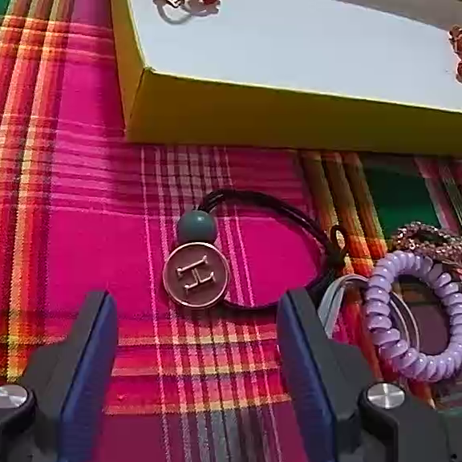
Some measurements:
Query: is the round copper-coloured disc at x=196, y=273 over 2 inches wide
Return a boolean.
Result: false
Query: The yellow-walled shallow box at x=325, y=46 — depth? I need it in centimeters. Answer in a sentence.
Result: Relative to the camera, the yellow-walled shallow box at x=325, y=46 sits at a depth of 26.2 centimeters.
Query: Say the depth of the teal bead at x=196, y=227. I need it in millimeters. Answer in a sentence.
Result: The distance between the lens and the teal bead at x=196, y=227 is 155 millimeters.
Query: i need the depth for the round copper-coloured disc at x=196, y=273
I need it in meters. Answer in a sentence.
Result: Seen from the camera, the round copper-coloured disc at x=196, y=273 lies at a depth of 0.146 meters.
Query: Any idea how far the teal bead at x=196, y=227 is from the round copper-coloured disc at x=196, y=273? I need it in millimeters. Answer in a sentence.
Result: The straight-line distance between the teal bead at x=196, y=227 and the round copper-coloured disc at x=196, y=273 is 16 millimeters.
